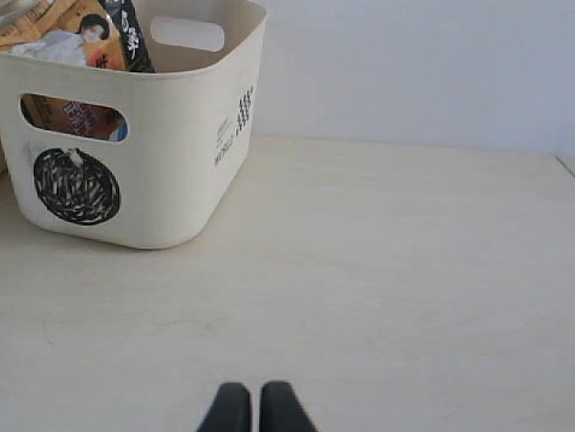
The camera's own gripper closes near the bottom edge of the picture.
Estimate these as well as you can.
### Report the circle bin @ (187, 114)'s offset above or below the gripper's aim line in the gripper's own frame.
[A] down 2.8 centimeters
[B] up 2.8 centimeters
[B] up 2.8 centimeters

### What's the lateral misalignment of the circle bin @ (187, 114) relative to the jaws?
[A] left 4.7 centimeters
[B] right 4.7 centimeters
[A] left 4.7 centimeters

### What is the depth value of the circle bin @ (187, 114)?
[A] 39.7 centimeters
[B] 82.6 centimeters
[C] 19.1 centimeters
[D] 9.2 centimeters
[A] 39.7 centimeters

